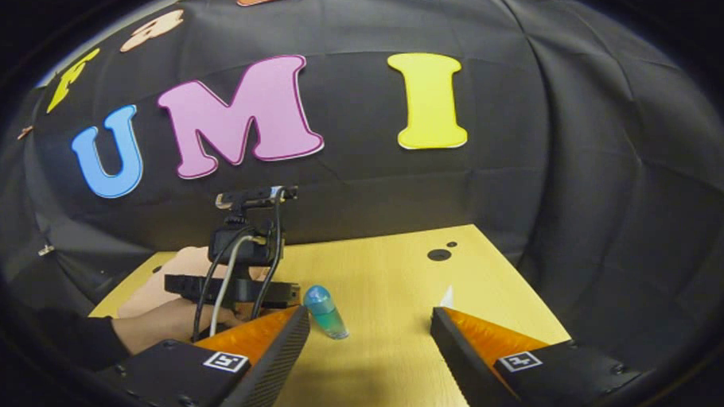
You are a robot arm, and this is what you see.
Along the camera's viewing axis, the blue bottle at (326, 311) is 32.4 cm out.
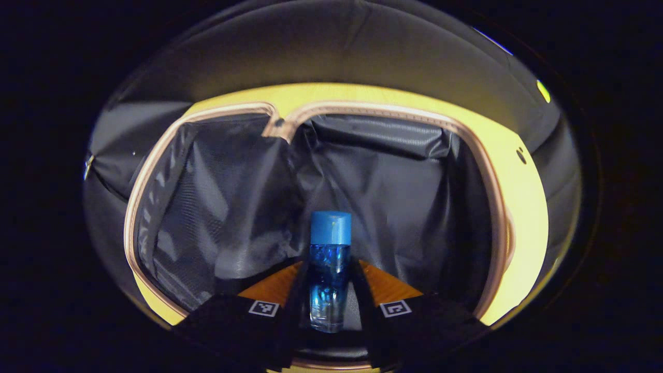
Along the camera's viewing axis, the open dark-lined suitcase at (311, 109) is 15.3 cm out.
